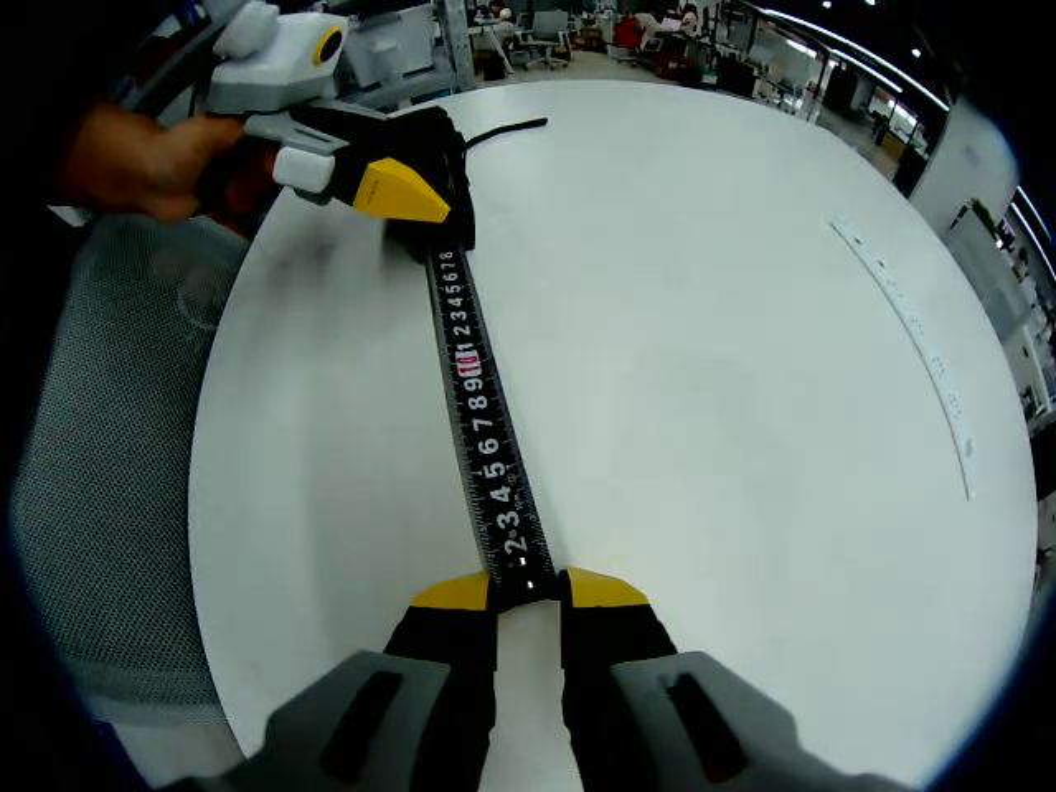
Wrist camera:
**What's the minimum gripper opening that fits around the black tape measure? Reply in plain English.**
Maybe 22 mm.

**How far away does the black tape measure sit from the point where this was shot? Reply in plain English.**
113 mm.

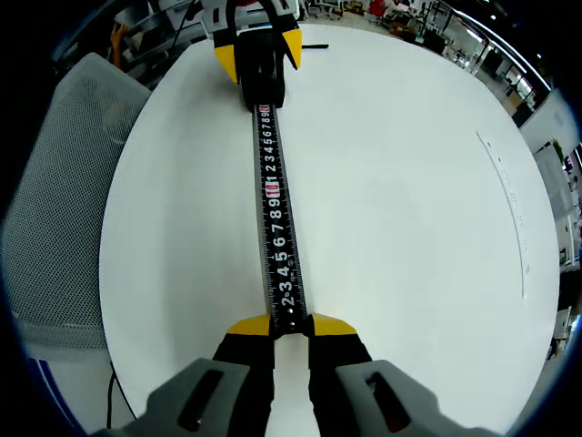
**How far away does the black tape measure sit from the point where this was shot? Reply in plain English.**
124 mm.

